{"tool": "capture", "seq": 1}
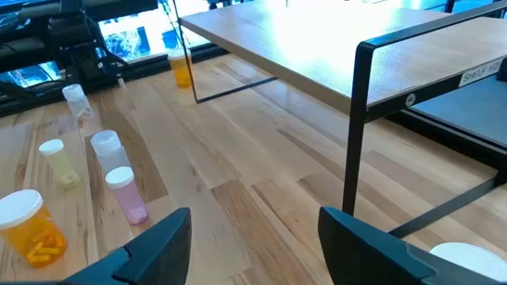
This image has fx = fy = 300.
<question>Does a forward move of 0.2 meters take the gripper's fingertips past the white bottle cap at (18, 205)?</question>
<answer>yes</answer>
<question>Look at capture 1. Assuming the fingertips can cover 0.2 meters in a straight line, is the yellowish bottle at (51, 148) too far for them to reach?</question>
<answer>yes</answer>
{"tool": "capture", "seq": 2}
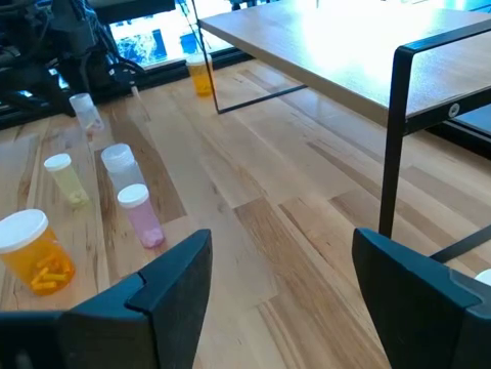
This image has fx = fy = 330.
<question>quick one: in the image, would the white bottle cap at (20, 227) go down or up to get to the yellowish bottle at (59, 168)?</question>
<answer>up</answer>
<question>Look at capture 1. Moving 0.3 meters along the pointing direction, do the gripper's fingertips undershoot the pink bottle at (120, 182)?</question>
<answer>no</answer>
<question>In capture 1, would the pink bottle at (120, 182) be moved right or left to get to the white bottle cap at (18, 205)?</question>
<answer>left</answer>
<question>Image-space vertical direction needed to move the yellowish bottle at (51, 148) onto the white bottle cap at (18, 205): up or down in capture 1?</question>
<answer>down</answer>
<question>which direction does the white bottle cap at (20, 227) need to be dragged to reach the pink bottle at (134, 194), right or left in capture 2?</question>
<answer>right</answer>
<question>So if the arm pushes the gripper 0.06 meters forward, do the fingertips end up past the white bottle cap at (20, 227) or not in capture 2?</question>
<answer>no</answer>
